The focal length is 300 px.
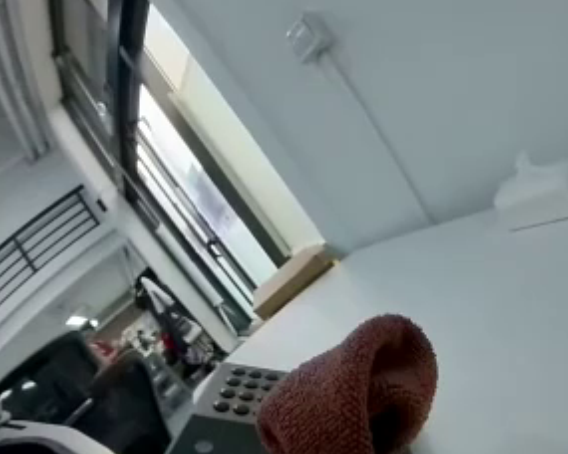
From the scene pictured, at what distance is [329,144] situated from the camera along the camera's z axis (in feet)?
2.544

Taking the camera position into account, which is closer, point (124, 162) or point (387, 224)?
point (387, 224)

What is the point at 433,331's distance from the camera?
0.901 ft

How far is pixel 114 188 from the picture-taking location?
4.110 m

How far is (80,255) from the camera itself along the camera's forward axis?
421.5 cm

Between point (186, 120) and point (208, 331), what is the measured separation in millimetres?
2743

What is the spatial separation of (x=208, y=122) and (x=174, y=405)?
315.5 cm

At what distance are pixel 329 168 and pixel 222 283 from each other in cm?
257.8

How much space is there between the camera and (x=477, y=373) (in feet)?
0.603

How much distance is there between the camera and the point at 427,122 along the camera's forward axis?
553mm

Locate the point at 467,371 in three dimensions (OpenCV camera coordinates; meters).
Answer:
(0.146, 0.110, 0.193)

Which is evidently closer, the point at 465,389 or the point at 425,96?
the point at 465,389

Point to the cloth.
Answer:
[355,385]

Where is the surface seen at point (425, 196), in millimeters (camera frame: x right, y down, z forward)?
(305, -79, 632)

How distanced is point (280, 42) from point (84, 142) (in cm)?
449.6

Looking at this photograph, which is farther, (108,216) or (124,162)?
(108,216)

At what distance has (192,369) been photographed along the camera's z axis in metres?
3.539

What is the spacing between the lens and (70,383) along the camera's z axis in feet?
1.916
